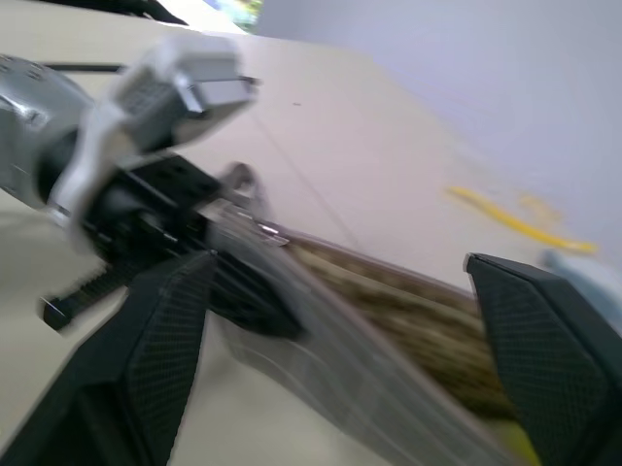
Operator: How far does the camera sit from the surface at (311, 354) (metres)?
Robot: 0.192 m
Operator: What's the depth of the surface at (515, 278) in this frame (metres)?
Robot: 0.079 m
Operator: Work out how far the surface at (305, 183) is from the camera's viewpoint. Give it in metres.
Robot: 0.413 m
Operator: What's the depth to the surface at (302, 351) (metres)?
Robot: 0.196 m
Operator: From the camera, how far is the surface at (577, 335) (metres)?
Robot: 0.062 m
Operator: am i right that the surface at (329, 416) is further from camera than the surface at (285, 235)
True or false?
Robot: true
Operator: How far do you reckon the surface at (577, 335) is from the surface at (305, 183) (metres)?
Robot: 0.361 m
